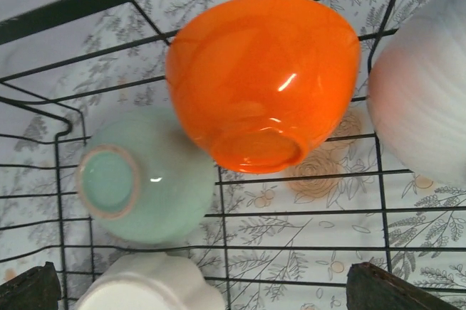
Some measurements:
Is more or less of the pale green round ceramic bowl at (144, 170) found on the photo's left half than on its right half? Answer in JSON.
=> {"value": "more"}
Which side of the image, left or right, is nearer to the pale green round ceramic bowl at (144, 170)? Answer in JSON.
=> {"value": "left"}
